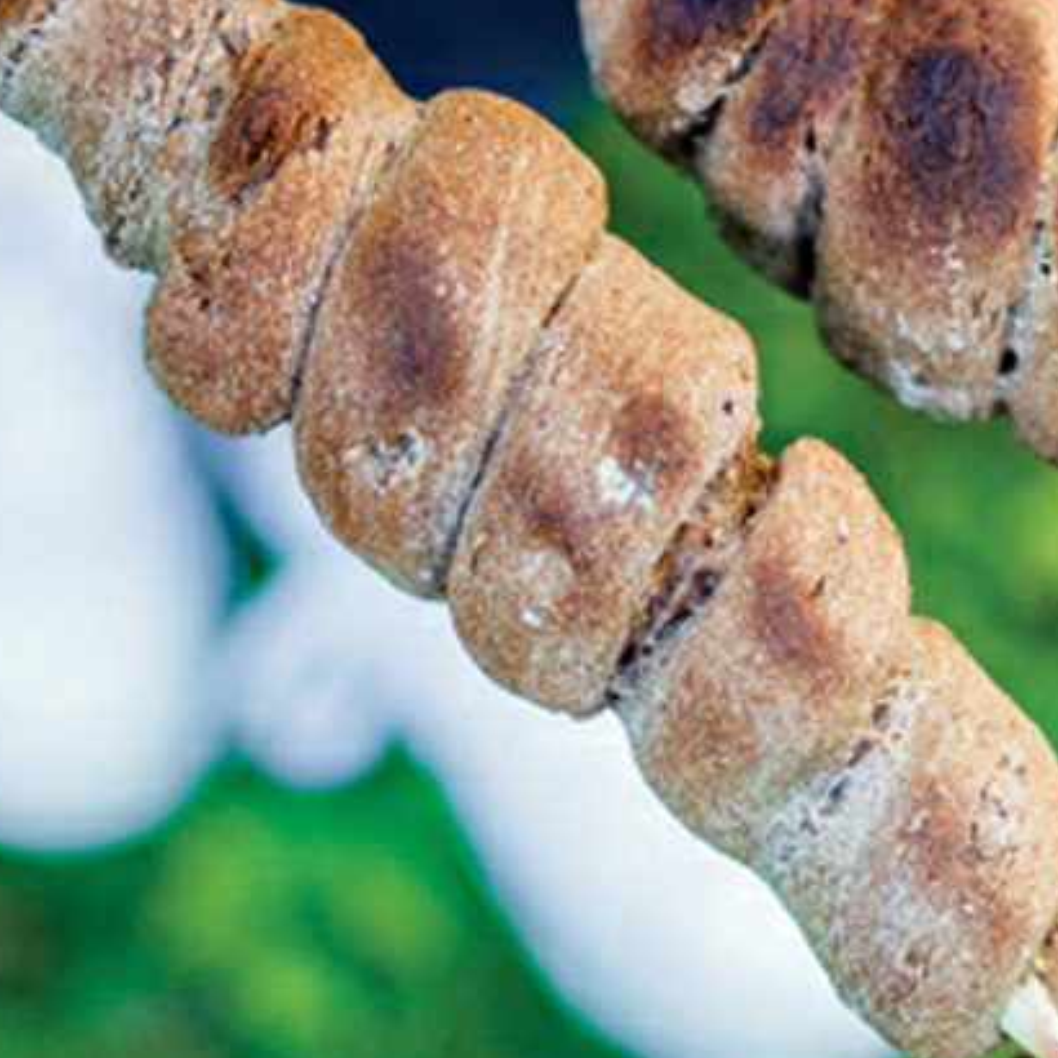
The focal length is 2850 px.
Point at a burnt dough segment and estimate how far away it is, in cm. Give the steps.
Pixel: (439, 323)
Endpoints: (357, 550), (517, 107)
Apparent span = √((517 − 357)² + (550 − 107)²) = 471 px
Physical span ≈ 4.8 cm
Distance from the camera = focal length × physical span / apparent span = 2850 × 4.8 / 471 = 29.0 cm
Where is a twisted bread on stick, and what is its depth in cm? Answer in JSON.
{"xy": [507, 416], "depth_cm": 28.7}
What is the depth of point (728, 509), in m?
0.293
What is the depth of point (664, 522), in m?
0.287
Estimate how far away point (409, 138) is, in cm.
29.4
